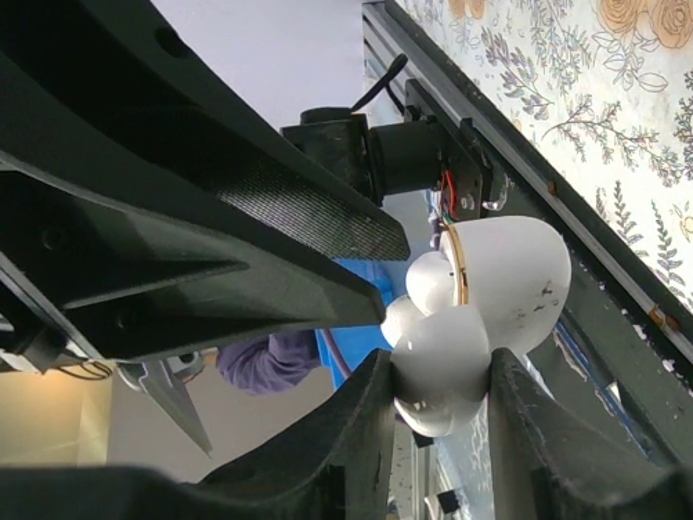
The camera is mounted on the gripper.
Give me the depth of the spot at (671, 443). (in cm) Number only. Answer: 29.0
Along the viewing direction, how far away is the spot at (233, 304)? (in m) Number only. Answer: 0.165
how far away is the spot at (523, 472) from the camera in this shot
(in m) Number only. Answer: 0.073
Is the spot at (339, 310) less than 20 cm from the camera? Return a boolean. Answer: true
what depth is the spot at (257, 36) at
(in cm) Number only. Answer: 76.4
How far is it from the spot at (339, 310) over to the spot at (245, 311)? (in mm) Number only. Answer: 27
